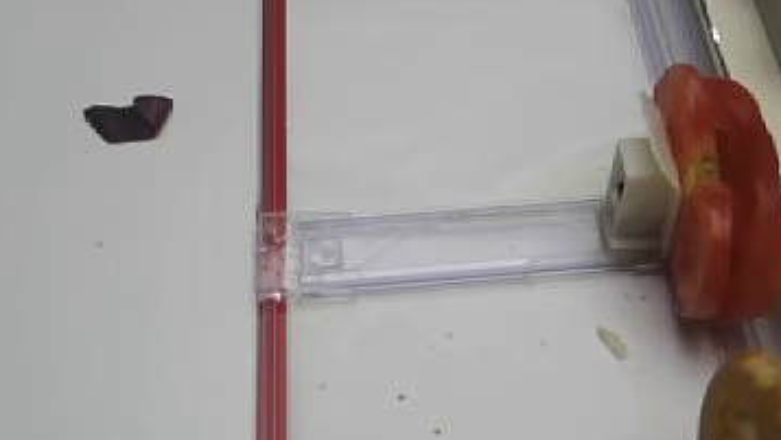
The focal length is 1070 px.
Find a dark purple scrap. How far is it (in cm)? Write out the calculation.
Pixel: (138, 121)
Endpoints: (90, 126), (170, 113)
Size in the image = √((170 − 90)² + (126 − 113)²) = 81 px
True size ≈ 3.3 cm
Depth = focal length × true size / size in the image = 1070 × 3.3 / 81 = 43.6 cm
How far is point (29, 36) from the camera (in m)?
0.478
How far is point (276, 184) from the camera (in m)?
0.428
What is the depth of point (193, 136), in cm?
44.3
